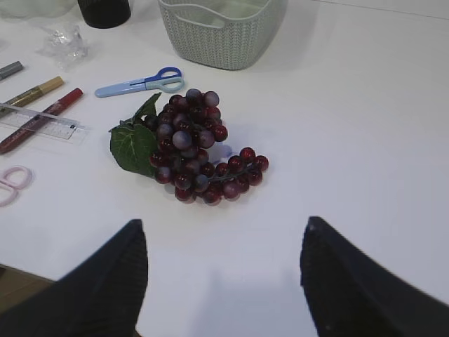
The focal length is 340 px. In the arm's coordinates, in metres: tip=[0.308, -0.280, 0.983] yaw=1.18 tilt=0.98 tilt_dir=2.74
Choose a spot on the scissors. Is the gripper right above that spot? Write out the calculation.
Scissors: at (8, 185)
Where the gripper would land: (214, 315)
Error right in the picture ~ -0.230 m
Error up in the picture ~ 0.138 m
Picture right, in the arm's axes = (cos(yaw), sin(yaw)) = (cos(1.18), sin(1.18)) = (0.381, 0.925)
Picture up, in the arm's axes = (-sin(yaw), cos(yaw)) = (-0.925, 0.381)
Move = error right * picture right + error up * picture up = -0.230 * (0.381, 0.925) + 0.138 * (-0.925, 0.381) = (-0.215, -0.160) m
Goal = tip + move = (0.308, -0.280) + (-0.215, -0.160) = (0.093, -0.440) m
Length of the move = sqrt((-0.215)**2 + (-0.160)**2) = 0.268 m
Lined up (within 0.02 m)? 0.268 >= 0.02, so no
